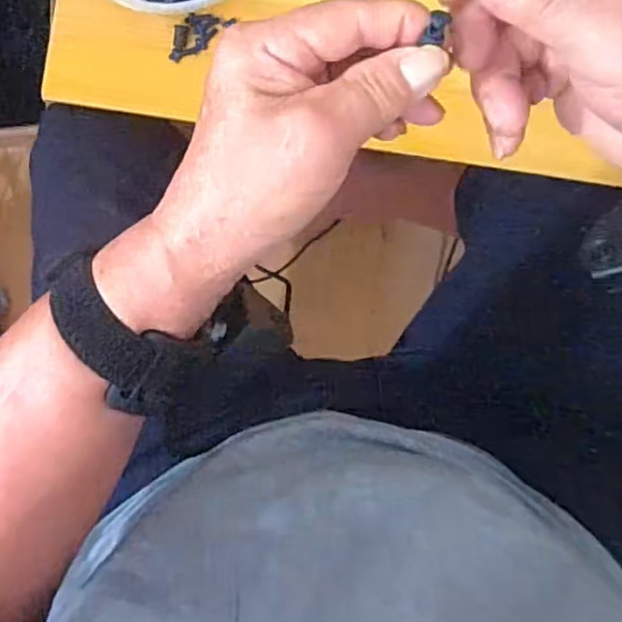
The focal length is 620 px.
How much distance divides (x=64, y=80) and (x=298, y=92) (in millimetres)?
290

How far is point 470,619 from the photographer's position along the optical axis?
27.8cm

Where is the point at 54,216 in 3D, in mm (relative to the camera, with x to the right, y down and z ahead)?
(-198, -75, 452)

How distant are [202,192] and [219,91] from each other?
3.7 centimetres

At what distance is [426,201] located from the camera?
32.98 inches

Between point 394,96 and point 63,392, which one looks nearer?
point 394,96

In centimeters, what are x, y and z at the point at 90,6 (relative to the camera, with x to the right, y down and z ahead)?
(-16.3, -22.5, 40.4)

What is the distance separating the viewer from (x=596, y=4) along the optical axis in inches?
7.29

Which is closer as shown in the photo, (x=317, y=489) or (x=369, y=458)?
(x=317, y=489)

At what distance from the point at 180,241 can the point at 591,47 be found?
5.90 inches

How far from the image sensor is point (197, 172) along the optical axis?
0.712 ft

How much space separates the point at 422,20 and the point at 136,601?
0.245 meters

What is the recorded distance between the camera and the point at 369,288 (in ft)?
2.947

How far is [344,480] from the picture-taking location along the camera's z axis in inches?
13.60

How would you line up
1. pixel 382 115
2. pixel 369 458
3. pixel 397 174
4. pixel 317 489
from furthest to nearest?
pixel 397 174 → pixel 369 458 → pixel 317 489 → pixel 382 115

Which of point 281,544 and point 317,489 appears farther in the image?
point 317,489

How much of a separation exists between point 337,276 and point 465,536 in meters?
0.604

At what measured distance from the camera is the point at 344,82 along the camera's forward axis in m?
0.215

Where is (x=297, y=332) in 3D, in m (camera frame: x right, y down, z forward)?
(-0.026, 0.016, 0.924)

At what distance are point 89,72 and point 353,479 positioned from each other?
32.5cm

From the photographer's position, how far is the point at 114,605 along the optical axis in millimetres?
262

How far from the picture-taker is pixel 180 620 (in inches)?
10.32

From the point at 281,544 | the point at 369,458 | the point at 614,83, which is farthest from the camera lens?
the point at 369,458
